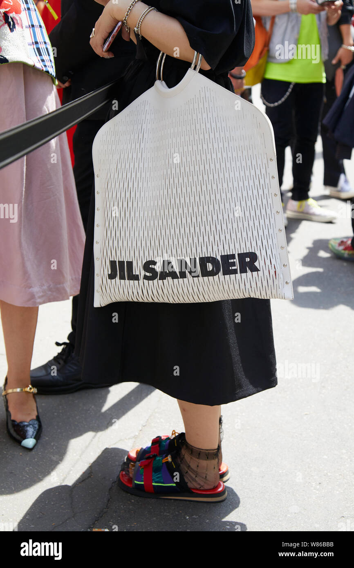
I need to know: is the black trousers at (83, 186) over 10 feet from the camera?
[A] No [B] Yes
A

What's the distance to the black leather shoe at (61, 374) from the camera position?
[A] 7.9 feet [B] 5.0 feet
A

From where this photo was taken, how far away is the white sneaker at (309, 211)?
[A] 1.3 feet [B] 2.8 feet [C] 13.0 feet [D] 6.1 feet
C

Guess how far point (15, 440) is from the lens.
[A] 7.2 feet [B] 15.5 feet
A

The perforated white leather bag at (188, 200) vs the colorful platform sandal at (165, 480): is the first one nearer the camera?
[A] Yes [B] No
A

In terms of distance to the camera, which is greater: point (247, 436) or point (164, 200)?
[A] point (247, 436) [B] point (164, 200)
A

